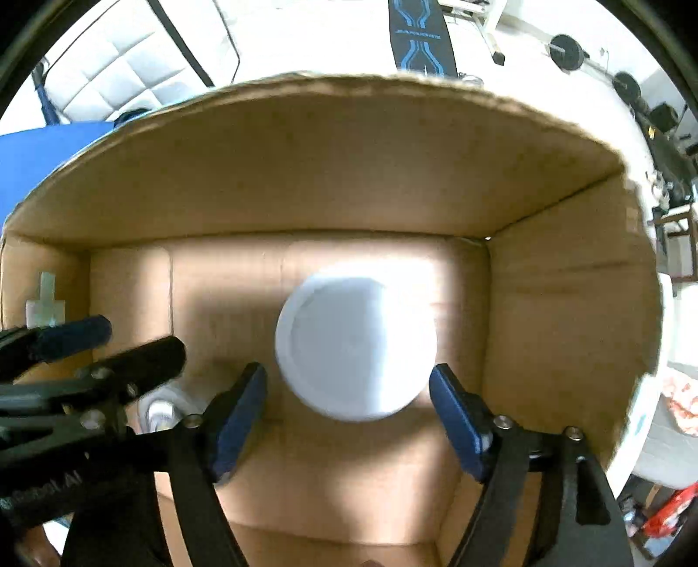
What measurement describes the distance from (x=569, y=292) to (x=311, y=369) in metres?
0.10

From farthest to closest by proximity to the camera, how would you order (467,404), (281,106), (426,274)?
(426,274) → (467,404) → (281,106)

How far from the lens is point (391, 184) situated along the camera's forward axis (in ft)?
0.26

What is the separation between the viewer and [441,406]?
0.10 m

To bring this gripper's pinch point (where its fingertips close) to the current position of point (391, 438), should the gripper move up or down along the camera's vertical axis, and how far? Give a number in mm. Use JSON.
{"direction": "down", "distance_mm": 51}

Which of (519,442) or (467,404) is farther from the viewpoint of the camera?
(467,404)

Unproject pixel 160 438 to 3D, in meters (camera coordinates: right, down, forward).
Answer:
(-0.060, 0.046, 0.061)

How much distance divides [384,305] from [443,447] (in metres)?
0.11

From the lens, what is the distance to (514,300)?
110mm

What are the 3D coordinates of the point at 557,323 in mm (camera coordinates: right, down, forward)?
(77, 11, 76)

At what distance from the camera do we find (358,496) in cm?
14.6

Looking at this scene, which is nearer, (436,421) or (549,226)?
(549,226)

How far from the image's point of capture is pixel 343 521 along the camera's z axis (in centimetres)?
14.7

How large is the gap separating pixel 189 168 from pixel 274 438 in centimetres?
15.4

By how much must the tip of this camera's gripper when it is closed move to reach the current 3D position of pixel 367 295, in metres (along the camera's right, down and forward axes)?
(0.006, -0.036, -0.030)

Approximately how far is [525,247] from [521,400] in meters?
0.07

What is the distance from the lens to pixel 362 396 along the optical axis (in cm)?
10.1

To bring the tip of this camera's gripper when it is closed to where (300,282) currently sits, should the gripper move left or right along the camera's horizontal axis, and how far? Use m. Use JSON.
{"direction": "left", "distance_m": 0.026}

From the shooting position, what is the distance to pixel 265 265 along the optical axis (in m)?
0.15

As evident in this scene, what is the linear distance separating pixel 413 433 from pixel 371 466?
35 millimetres

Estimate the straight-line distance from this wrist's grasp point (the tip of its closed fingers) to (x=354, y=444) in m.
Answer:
0.06

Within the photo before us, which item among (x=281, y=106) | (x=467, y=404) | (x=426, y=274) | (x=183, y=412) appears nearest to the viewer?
(x=281, y=106)

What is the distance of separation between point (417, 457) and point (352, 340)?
10.4 centimetres

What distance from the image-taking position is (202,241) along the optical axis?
0.483ft

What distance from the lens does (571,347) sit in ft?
0.22

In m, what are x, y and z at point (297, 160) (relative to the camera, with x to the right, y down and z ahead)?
(-0.013, -0.036, 0.065)

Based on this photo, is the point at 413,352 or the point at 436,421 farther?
the point at 436,421
